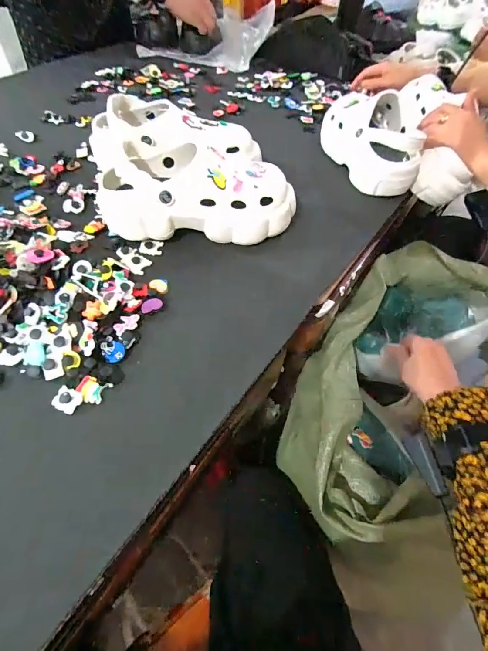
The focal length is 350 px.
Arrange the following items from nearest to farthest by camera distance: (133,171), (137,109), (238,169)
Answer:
1. (133,171)
2. (238,169)
3. (137,109)

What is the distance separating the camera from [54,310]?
1.298ft

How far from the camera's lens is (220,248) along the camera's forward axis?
0.503 metres

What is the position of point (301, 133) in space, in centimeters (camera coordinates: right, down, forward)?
(12.2, -40.6, 74.1)

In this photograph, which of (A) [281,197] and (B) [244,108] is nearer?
(A) [281,197]

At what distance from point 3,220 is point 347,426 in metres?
0.562

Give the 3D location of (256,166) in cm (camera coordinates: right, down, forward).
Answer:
(1.7, -22.0, 48.5)

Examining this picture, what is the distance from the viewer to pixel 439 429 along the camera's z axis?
39.8 centimetres

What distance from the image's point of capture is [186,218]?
46.0 cm

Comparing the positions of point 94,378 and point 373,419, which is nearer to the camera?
point 94,378

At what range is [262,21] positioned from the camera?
105.8cm

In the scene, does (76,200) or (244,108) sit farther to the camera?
(244,108)

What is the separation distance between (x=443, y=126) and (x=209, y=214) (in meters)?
0.420

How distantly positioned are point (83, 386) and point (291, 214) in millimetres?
361

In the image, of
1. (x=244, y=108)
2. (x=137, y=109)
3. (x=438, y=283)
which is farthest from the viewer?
(x=244, y=108)

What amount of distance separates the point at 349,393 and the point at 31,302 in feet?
1.398

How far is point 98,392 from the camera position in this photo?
0.351 meters

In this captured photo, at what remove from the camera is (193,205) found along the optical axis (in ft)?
1.478

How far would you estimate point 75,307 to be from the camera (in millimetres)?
396

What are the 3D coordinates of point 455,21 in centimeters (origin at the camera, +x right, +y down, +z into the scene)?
(106.2, -152.8, 175.9)

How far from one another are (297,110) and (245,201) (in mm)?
487

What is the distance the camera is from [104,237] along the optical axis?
19.61 inches

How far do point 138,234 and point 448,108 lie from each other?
0.539m
